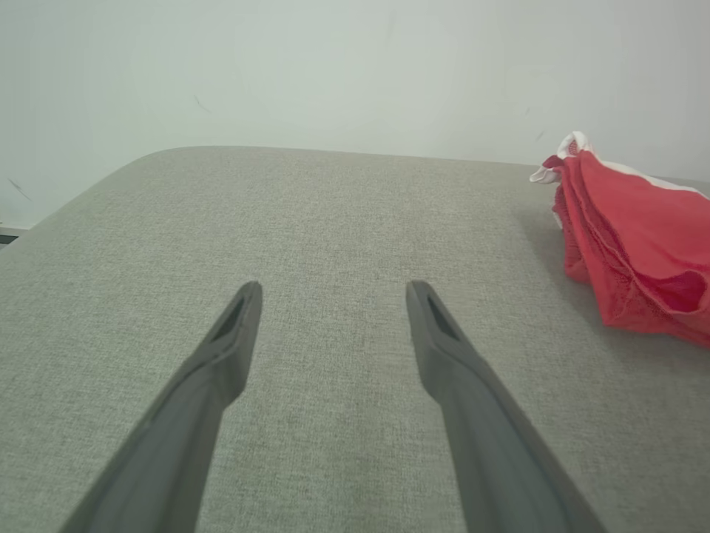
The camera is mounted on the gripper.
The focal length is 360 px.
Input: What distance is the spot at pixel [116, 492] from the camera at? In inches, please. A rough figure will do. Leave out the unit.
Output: 2
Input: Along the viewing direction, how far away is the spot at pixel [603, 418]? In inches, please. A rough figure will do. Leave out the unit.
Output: 7
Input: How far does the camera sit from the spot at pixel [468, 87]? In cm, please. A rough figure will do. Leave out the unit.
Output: 61
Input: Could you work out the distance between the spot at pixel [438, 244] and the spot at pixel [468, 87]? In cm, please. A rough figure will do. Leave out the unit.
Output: 44
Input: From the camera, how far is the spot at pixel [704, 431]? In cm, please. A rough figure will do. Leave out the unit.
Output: 18
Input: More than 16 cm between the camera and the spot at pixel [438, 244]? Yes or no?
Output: Yes.
